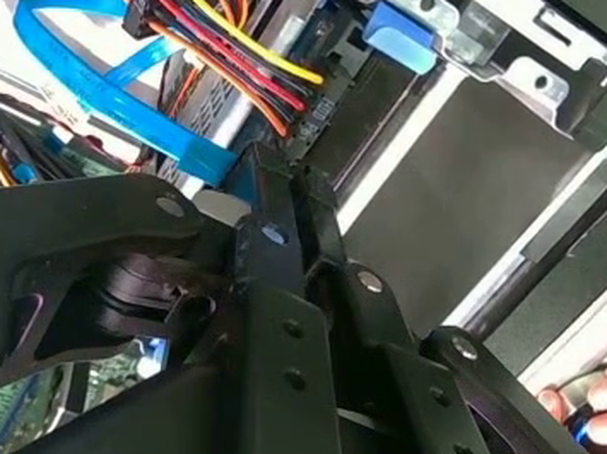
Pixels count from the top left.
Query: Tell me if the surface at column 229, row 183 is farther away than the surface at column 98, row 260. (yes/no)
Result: yes
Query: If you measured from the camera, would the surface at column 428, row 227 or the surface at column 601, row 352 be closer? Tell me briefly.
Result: Should be the surface at column 428, row 227.
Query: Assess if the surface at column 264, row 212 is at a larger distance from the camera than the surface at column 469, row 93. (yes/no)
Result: no
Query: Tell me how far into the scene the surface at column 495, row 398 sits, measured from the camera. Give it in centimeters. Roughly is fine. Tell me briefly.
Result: I'd say 12 centimetres.
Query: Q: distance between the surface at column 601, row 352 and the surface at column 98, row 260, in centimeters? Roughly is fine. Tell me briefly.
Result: It comes to 42 centimetres.
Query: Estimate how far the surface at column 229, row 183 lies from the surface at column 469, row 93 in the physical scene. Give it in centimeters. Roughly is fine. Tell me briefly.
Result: approx 15 centimetres
